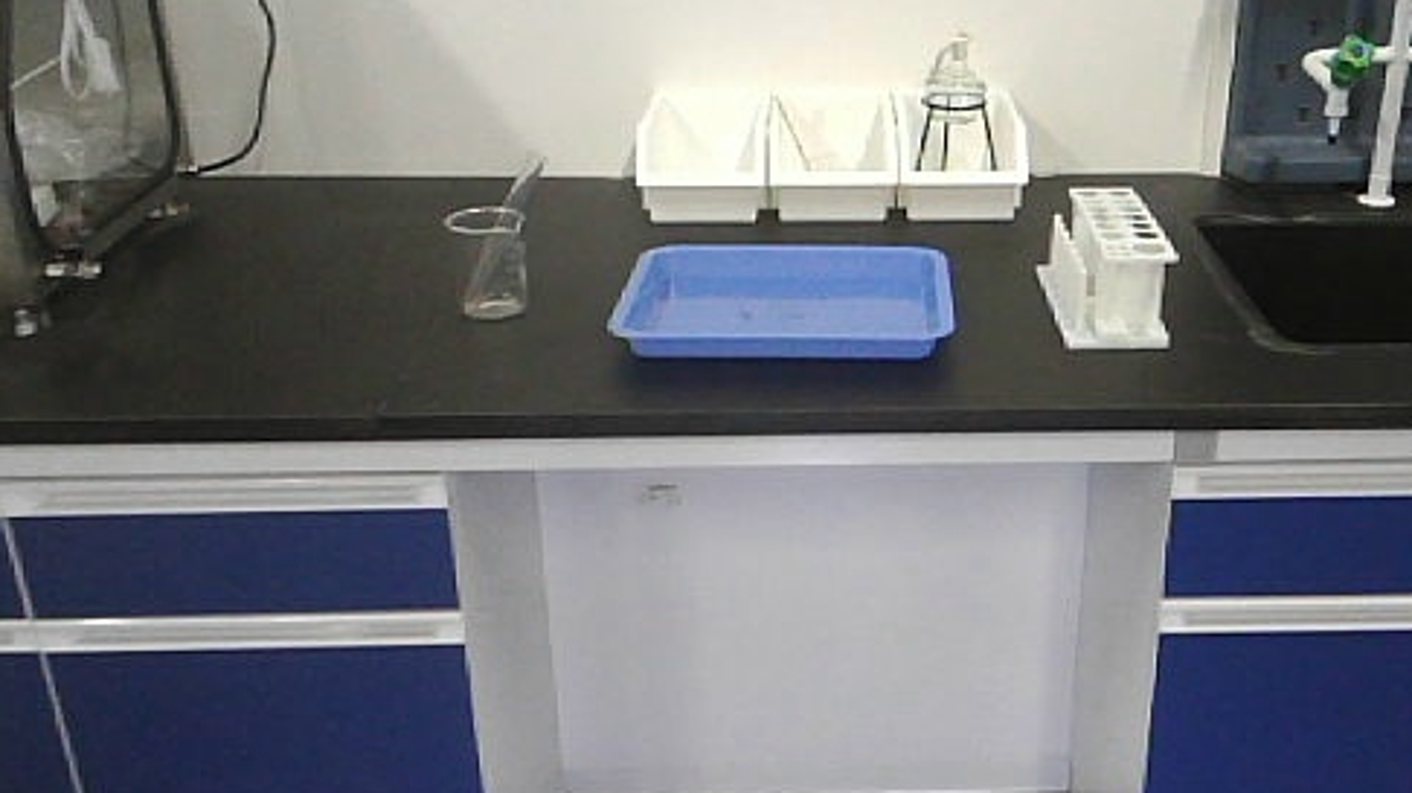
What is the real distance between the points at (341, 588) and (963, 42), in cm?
99.7
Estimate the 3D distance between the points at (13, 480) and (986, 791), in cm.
119.4
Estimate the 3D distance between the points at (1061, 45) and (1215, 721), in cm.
90.9
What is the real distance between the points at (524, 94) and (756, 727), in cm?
88.2
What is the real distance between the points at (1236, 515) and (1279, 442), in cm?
8.1
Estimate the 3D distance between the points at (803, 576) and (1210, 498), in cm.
59.7
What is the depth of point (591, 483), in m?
1.693
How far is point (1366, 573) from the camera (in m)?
1.382
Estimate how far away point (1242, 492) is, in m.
1.328
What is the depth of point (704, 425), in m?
1.275
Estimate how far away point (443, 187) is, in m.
1.900
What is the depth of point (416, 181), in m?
1.932
